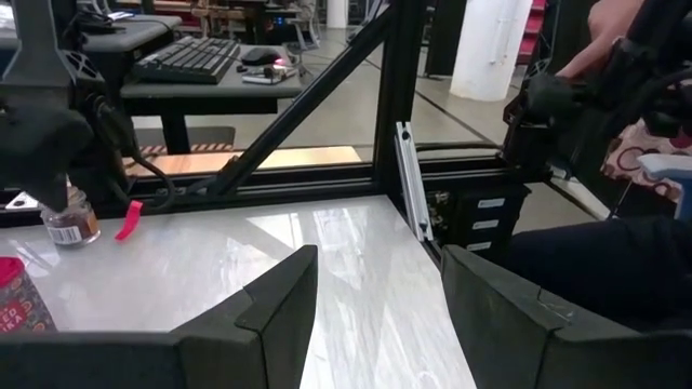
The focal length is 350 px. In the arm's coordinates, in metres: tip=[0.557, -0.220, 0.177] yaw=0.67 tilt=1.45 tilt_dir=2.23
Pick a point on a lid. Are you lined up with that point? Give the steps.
Lid: at (11, 264)
Where the gripper would land if it went straight down: below the image
Offset right in the image ~ -0.234 m
Offset up in the image ~ 0.101 m
Image right, in the arm's axes = (cos(yaw), sin(yaw)) = (cos(0.67), sin(0.67)) = (0.784, 0.621)
Image up, in the arm's axes = (-sin(yaw), cos(yaw)) = (-0.621, 0.784)
Move = offset right * image right + offset up * image up = -0.234 * (0.784, 0.621) + 0.101 * (-0.621, 0.784) = (-0.246, -0.066) m
Target = tip + move = (0.557, -0.220) + (-0.246, -0.066) = (0.311, -0.286) m
Distance to move = sqrt((-0.246)**2 + (-0.066)**2) = 0.255 m
Lined up (within 0.02 m)? 0.255 >= 0.02, so no
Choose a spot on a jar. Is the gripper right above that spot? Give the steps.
Jar: at (72, 223)
Where the gripper would land if it went straight down: below the image
Offset right in the image ~ -0.279 m
Offset up in the image ~ 0.210 m
Image right, in the arm's axes = (cos(yaw), sin(yaw)) = (cos(0.67), sin(0.67)) = (0.784, 0.621)
Image up, in the arm's axes = (-sin(yaw), cos(yaw)) = (-0.621, 0.784)
Move = offset right * image right + offset up * image up = -0.279 * (0.784, 0.621) + 0.210 * (-0.621, 0.784) = (-0.349, -0.009) m
Target = tip + move = (0.557, -0.220) + (-0.349, -0.009) = (0.208, -0.229) m
Distance to move = sqrt((-0.349)**2 + (-0.009)**2) = 0.349 m
Lined up (within 0.02 m)? 0.349 >= 0.02, so no
